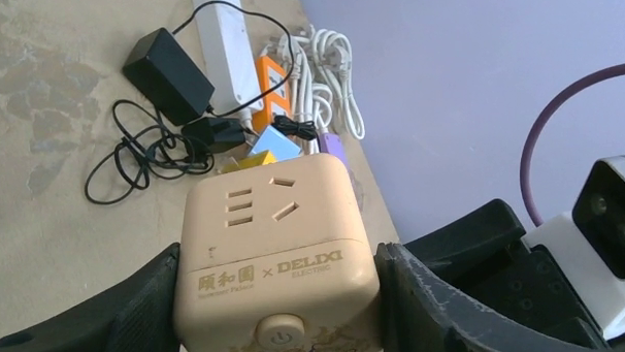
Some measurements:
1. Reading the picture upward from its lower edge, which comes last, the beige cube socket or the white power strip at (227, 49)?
the white power strip
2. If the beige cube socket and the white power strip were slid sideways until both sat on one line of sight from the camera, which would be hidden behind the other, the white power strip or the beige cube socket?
the white power strip
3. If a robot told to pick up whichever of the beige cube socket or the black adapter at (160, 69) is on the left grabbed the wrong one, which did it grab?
the beige cube socket
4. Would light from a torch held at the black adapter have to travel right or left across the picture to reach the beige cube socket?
right
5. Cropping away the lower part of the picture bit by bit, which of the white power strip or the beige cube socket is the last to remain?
the white power strip
